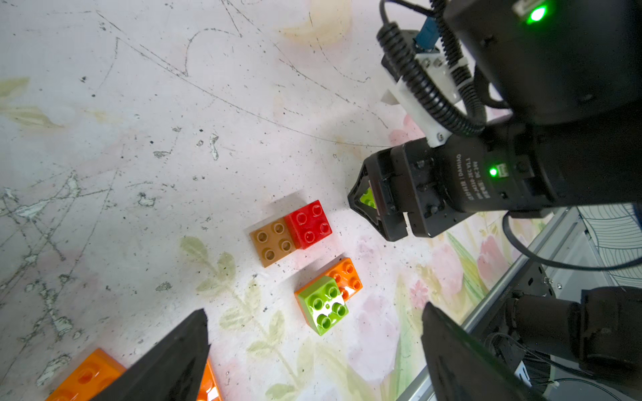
Is the width of the red square at (306,222) small enough for fingers that open to 5 cm? Answer in JSON.
=> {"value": true}
Imagine sliding the green square at (322,302) to where the red square at (306,222) is: how far left/right, up/down and forward/back does it go, by the camera's axes? Use centimetres. Use signs: + is right and up and forward. Answer in JSON.
=> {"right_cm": -1.3, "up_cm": 6.1, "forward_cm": 1.2}
